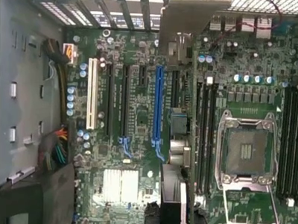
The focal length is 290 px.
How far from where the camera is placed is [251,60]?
366 mm

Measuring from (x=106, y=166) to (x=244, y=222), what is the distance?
0.194 meters

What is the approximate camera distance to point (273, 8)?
308mm

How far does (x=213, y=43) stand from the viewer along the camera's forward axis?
1.195 ft

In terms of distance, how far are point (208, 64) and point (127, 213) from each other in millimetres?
217

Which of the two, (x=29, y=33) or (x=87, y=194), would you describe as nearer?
(x=29, y=33)

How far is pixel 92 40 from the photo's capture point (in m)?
0.371

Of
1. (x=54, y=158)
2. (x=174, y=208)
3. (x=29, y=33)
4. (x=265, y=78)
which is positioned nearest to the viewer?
(x=174, y=208)

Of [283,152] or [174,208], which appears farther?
[283,152]

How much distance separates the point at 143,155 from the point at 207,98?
0.108m

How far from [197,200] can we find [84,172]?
14.8 cm

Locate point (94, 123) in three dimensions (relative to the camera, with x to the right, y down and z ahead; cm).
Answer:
(-6.7, 1.3, 36.2)

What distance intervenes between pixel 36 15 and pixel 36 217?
19.1 centimetres

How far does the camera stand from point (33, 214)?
0.845 feet

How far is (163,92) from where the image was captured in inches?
14.50

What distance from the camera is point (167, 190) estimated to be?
0.136 meters

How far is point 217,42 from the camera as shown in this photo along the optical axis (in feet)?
1.193

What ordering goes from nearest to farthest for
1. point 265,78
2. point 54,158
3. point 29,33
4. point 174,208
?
point 174,208 < point 29,33 < point 54,158 < point 265,78

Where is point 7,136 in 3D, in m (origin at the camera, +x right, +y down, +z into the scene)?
(-0.118, 0.020, 0.247)

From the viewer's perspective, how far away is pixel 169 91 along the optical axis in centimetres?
36.8

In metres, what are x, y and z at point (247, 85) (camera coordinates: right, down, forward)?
(0.124, -0.033, 0.366)

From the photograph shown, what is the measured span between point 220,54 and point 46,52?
0.666 feet

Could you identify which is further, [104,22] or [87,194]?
[87,194]
